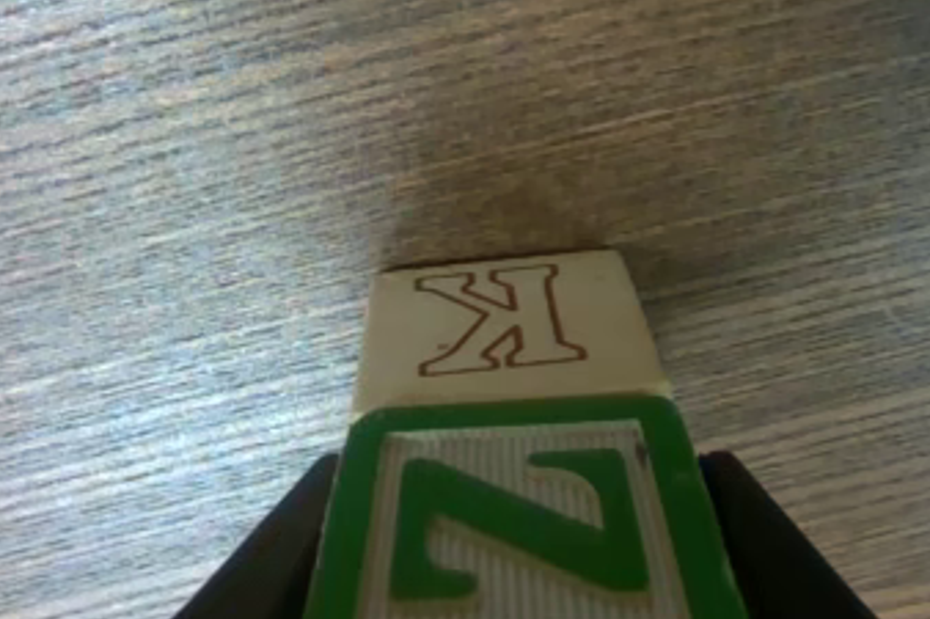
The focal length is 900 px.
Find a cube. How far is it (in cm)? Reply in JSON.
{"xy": [524, 559], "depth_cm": 6.7}
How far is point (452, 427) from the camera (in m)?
0.080
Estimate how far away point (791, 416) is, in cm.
12.5
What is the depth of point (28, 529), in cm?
12.1
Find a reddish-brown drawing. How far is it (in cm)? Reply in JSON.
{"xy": [518, 326], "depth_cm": 9.5}
